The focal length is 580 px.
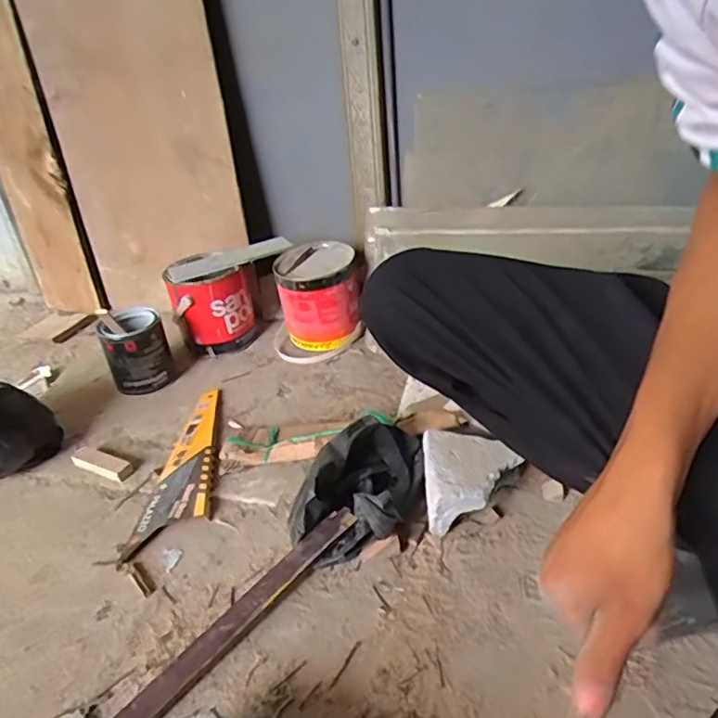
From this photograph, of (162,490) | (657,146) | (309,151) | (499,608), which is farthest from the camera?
(309,151)

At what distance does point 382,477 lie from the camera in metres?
0.77

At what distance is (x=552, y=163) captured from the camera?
1023 millimetres

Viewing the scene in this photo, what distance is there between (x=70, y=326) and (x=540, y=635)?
45.30 inches

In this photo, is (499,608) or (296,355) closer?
(499,608)

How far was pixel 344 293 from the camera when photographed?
104.8cm

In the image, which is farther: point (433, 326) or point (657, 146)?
point (657, 146)

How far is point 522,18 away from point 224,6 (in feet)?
1.87

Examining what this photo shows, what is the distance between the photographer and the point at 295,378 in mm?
1033

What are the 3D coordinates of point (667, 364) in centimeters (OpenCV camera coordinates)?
(19.2, 0.3, 35.9)

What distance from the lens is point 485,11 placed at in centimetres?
100.0

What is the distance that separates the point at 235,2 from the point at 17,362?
85.9 cm

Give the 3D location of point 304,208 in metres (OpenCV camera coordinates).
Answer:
(-0.134, -0.372, 1.421)

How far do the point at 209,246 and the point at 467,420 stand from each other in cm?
73.7

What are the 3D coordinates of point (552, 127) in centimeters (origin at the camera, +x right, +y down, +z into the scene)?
(34.2, -40.9, 101.7)

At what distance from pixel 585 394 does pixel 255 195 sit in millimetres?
1004

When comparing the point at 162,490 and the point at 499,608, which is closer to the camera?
the point at 499,608

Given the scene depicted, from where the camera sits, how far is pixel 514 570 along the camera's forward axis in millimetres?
657

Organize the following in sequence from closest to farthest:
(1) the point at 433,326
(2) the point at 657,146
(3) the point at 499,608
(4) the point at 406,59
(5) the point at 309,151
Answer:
(1) the point at 433,326 → (3) the point at 499,608 → (2) the point at 657,146 → (4) the point at 406,59 → (5) the point at 309,151

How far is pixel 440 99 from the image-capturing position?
3.514 ft

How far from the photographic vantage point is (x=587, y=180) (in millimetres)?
991

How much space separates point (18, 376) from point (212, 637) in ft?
2.77

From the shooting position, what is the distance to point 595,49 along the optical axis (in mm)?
969
